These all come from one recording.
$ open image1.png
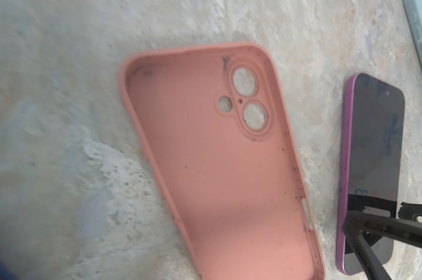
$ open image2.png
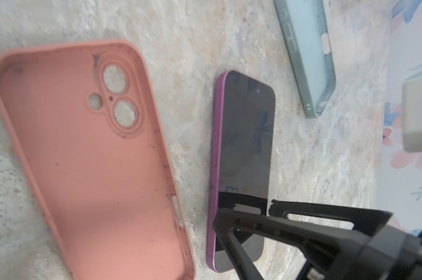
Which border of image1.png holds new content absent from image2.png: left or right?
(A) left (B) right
(A)
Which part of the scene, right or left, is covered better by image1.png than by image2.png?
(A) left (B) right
(A)
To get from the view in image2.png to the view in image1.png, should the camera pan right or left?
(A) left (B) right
(A)
